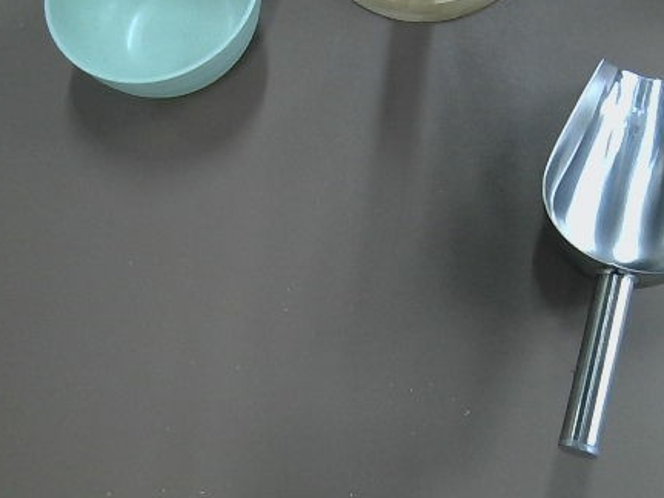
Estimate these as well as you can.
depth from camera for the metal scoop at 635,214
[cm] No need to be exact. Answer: 39 centimetres
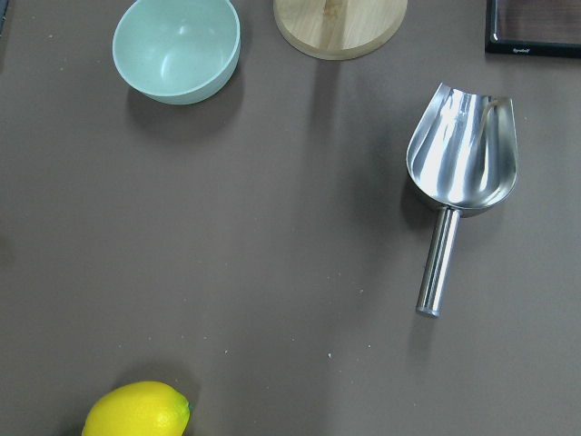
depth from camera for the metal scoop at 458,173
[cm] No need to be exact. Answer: 39 centimetres
